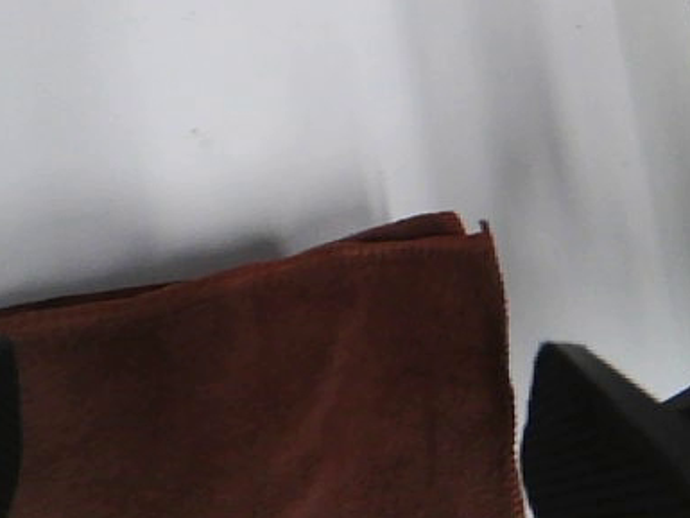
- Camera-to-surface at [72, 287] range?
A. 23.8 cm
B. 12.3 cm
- A.
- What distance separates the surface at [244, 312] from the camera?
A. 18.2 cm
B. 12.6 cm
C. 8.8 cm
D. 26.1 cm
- D.
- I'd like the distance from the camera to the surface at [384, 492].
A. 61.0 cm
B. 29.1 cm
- B.
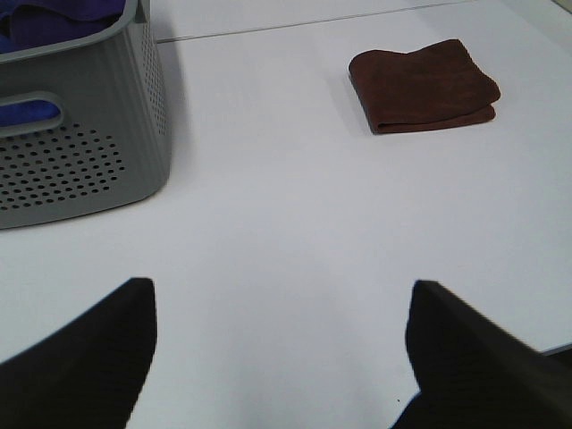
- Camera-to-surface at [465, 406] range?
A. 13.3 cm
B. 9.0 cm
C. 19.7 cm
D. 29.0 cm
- B.
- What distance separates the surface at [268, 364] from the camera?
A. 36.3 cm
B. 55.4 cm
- A.
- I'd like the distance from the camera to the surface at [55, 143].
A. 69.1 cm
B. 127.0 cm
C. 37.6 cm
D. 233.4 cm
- C.
